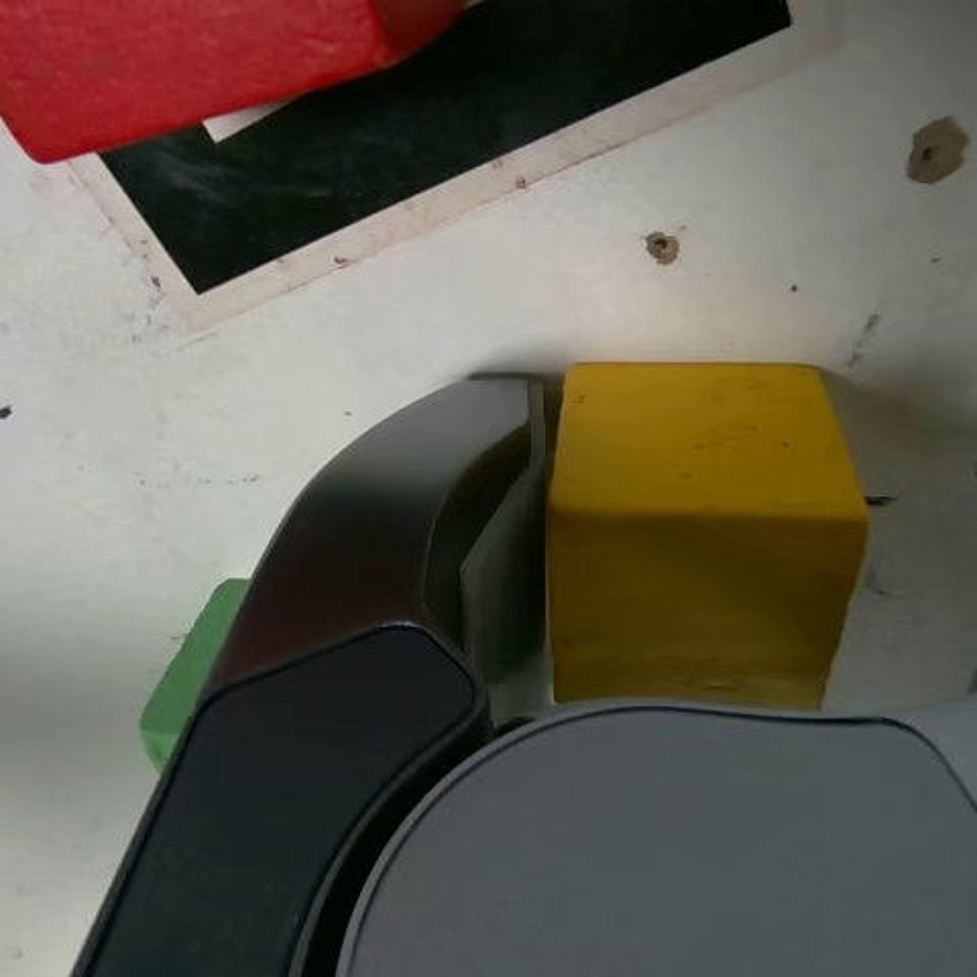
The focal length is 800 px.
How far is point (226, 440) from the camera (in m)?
0.149
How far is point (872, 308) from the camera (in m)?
0.121
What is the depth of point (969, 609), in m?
0.155
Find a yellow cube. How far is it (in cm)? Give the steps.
Pixel: (709, 524)
Opposite edges: (548, 536), (866, 536)
Apparent size = 866 − 548 = 318 px
True size ≈ 3.9 cm
Depth = focal length × true size / apparent size = 800 × 3.9 / 318 = 9.8 cm
